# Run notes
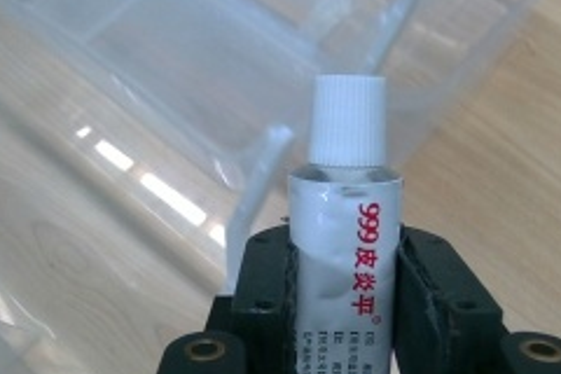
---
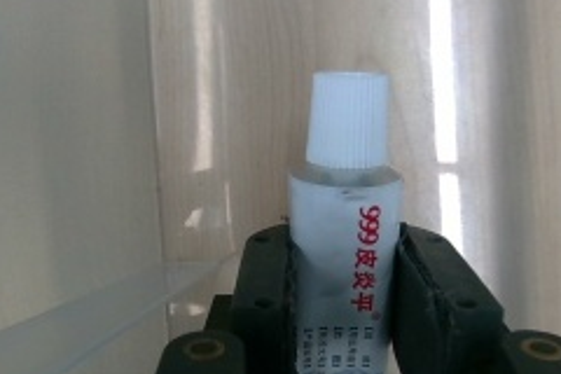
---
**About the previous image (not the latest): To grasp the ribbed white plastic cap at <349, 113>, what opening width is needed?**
0.5 inches.

